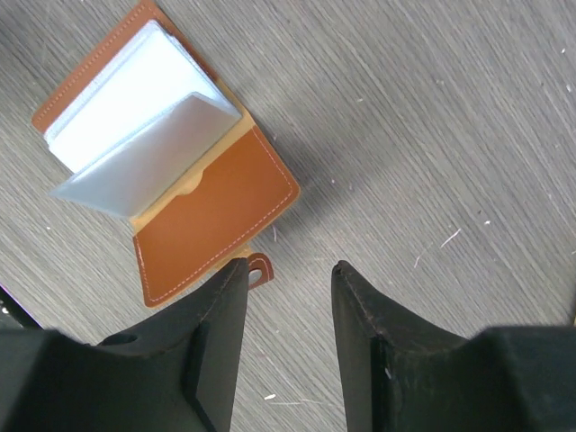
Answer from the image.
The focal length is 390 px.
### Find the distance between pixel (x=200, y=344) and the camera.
Approximately 7.5 centimeters.

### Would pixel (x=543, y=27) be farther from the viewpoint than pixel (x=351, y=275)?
Yes.

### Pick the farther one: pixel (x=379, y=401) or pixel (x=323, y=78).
Pixel (x=323, y=78).

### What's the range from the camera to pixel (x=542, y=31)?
Approximately 21.8 centimeters.

